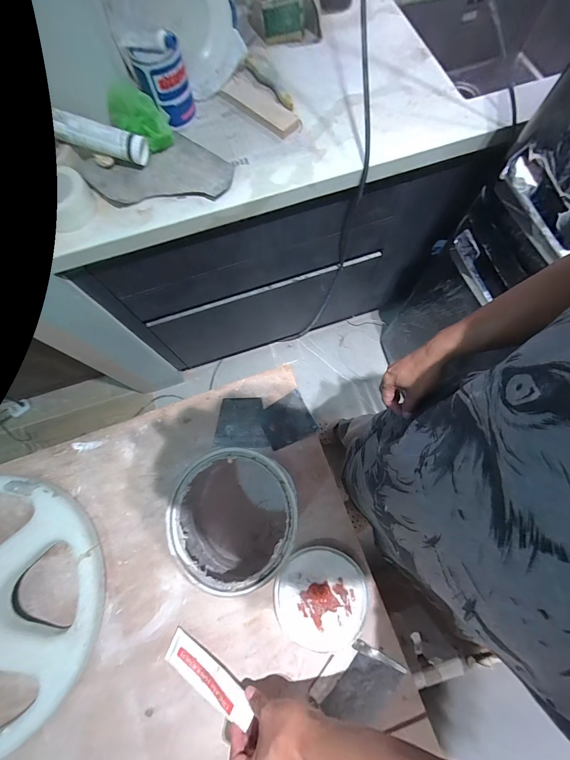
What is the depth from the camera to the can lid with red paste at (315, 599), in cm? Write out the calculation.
Opposite edges: (321, 545), (321, 653)
True size across the line of sight ~ 18.0 cm
Size in the image = 653 - 545 = 108 px
Focal length ~ 310 px
Distance = focal length * true size / size in the image = 310 * 18.0 / 108 = 51.7 cm
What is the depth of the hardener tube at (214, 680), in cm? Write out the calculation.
Opposite edges: (171, 640), (252, 721)
True size across the line of sight ~ 17.5 cm
Size in the image = sqrt((252 - 171)**2 + (721 - 640)**2) = 115 px
Distance = focal length * true size / size in the image = 310 * 17.5 / 115 = 47.2 cm
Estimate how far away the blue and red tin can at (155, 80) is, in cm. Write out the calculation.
Opposite edges: (143, 30), (184, 125)
True size across the line of sight ~ 21.2 cm
Size in the image = sqrt((184 - 143)**2 + (125 - 30)**2) = 103 px
Distance = focal length * true size / size in the image = 310 * 21.2 / 103 = 63.8 cm
